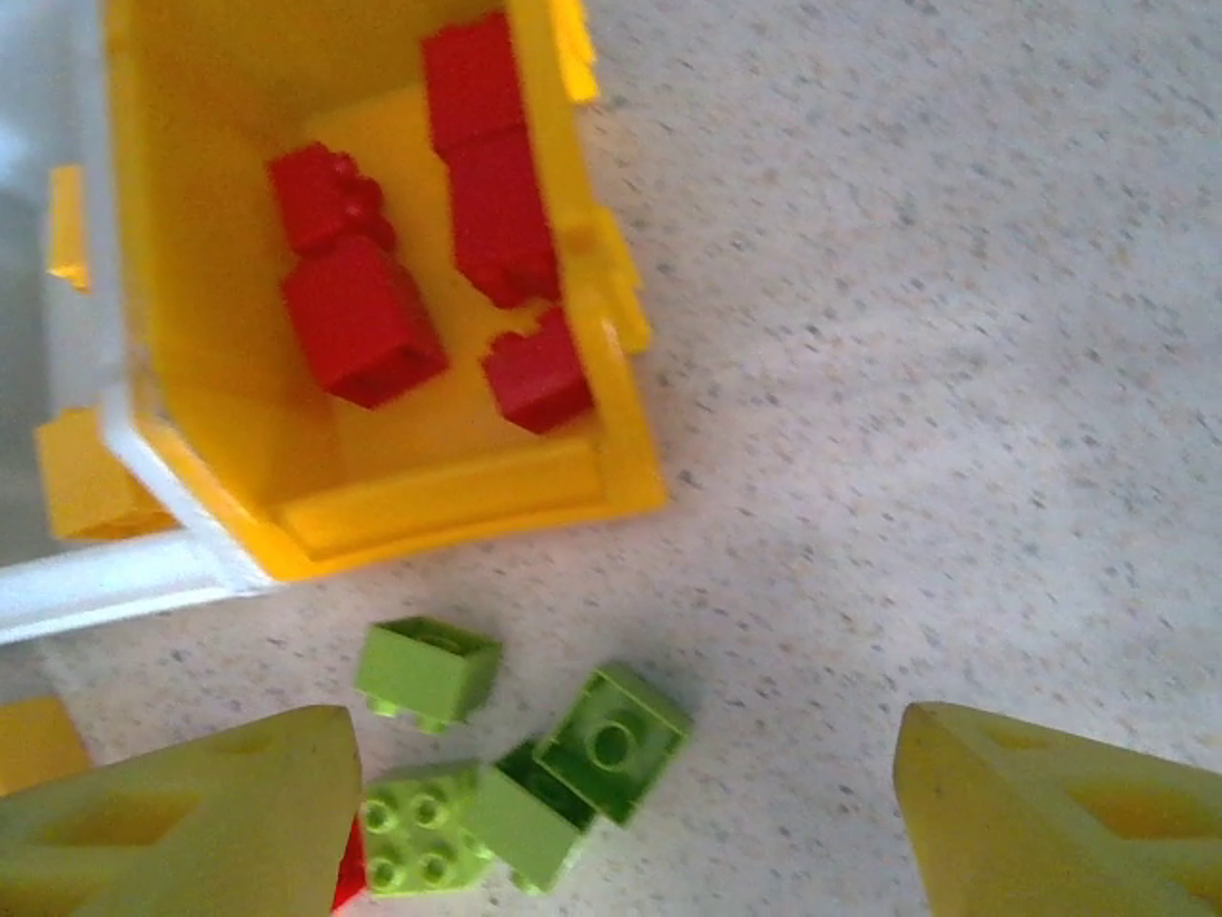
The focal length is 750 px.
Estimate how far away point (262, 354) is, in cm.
21.7
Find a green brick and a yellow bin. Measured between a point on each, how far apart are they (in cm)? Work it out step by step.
Green brick: at (621, 734), depth ≈ 20.5 cm
Yellow bin: at (384, 497), depth ≈ 20.3 cm
Offset in the image plane ≈ 9.1 cm
Depth offset = 20.5 - 20.3 = 0.2 cm
Distance = sqrt(offset in the image plane^2 + depth offset^2) = sqrt(9.1^2 + 0.2^2) = 9.1 cm
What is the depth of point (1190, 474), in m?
0.201
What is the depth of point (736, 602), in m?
0.222
